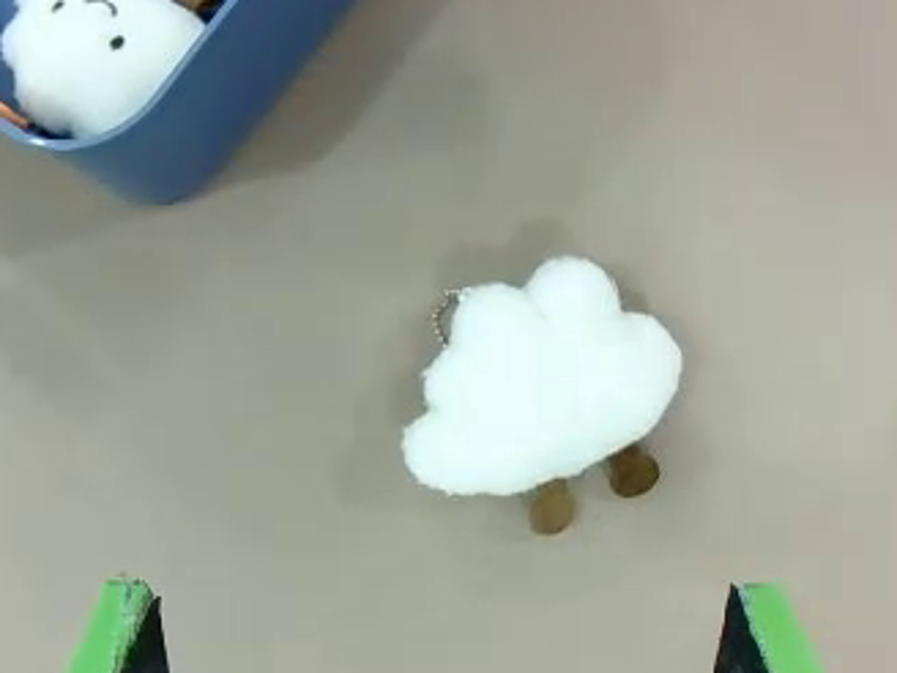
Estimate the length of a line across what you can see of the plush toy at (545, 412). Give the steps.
True span: about 8.5 cm
Edge pixels: (518, 493), (595, 267)
Apparent span = sqrt((595 - 518)^2 + (493 - 267)^2) = 239 px
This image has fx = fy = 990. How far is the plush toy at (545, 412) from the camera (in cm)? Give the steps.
Distance from the camera = focal length * true span / apparent span = 990 * 8.5 / 239 = 35.2 cm
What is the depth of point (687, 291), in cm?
38.3
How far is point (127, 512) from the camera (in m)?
0.385
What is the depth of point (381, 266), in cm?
39.2
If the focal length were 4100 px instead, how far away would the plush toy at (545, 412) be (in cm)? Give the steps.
Distance from the camera = focal length * true span / apparent span = 4100 * 8.5 / 239 = 145.8 cm
